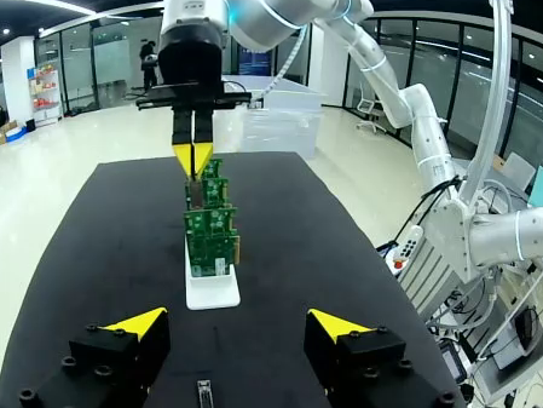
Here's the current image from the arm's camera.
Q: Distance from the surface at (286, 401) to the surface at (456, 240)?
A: Approximately 60.4 centimeters.
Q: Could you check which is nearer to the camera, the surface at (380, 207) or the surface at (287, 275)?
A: The surface at (287, 275).
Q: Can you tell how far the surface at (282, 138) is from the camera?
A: Approximately 263.6 centimeters.
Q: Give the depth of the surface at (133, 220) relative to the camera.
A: Approximately 49.2 centimeters.
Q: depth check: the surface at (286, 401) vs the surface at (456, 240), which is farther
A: The surface at (456, 240).
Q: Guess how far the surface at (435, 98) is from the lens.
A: Approximately 340.3 centimeters.
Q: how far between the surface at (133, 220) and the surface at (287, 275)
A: Approximately 34.3 centimeters.
